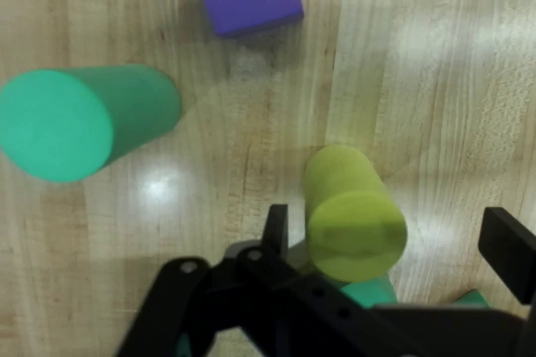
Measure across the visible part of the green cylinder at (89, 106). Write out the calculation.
True size ≈ 3.8 cm
Endpoints: (87, 67), (93, 174)
Size in pixels = √((93 - 87)² + (174 - 67)²) = 107 px
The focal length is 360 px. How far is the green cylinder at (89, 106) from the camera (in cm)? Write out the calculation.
Distance from the camera = focal length × true size / size in pixels = 360 × 3.8 / 107 = 12.8 cm
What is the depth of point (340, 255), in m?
0.135
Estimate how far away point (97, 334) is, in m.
0.241
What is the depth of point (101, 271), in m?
0.226
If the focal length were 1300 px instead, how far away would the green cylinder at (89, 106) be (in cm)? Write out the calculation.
Distance from the camera = focal length × true size / size in pixels = 1300 × 3.8 / 107 = 46.2 cm
